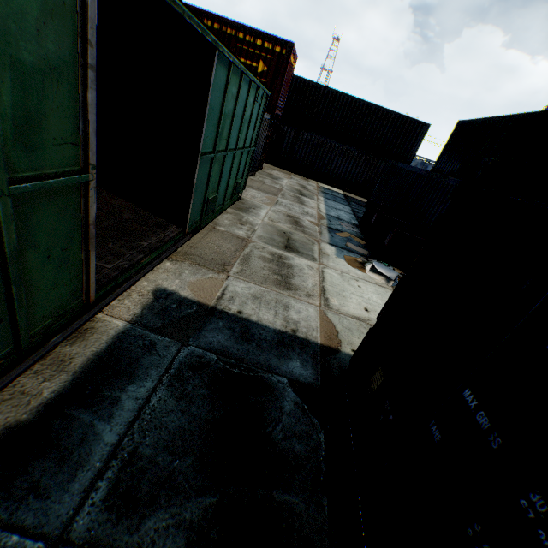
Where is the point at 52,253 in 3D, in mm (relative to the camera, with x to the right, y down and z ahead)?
(-1963, -178, 2430)

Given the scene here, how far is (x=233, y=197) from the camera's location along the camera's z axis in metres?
8.76

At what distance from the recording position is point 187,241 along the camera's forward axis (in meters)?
5.98

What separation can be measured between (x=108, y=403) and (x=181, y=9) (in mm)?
4094

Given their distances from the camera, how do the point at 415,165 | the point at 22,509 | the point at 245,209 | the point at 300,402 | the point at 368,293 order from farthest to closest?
the point at 415,165
the point at 245,209
the point at 368,293
the point at 300,402
the point at 22,509

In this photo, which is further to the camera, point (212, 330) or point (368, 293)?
point (368, 293)

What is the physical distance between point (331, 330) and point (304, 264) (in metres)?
2.46

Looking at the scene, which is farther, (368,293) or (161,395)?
(368,293)

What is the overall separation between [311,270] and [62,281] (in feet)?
16.5

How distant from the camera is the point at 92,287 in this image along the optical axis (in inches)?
121

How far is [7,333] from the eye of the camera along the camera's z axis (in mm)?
2250

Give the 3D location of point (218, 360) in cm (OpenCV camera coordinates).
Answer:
(-70, 111, 349)

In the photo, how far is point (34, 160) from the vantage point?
6.49 ft

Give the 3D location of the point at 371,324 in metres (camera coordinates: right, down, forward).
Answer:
(1.91, 1.00, 5.39)

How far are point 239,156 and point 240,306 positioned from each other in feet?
16.6

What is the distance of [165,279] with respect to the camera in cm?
459

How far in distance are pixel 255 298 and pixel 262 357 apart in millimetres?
1378

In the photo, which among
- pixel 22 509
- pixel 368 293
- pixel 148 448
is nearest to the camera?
pixel 22 509

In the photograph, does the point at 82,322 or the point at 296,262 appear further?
the point at 296,262

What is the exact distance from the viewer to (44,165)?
2.06 m

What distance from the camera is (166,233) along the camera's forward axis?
5020 millimetres

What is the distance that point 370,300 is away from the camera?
6.32 m

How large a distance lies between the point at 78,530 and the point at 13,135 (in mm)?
2684
